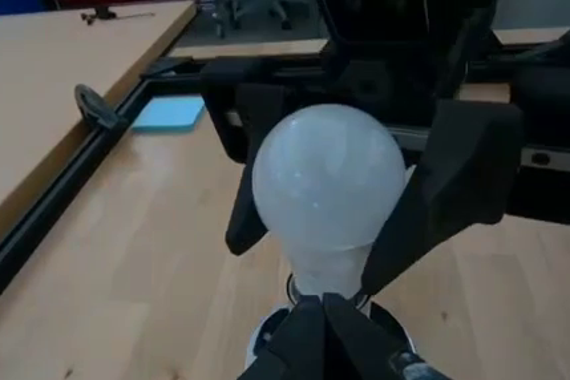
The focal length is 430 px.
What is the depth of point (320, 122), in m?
0.15
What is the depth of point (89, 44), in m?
0.75
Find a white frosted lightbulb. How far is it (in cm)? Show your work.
Pixel: (328, 177)
Edges: (252, 168), (382, 225)
Span in the image = √((382 − 252)² + (225 − 168)²) = 142 px
Actual span ≈ 5.1 cm
Depth = focal length × actual span / span in the image = 430 × 5.1 / 142 = 15.4 cm
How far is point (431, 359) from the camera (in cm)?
25.5
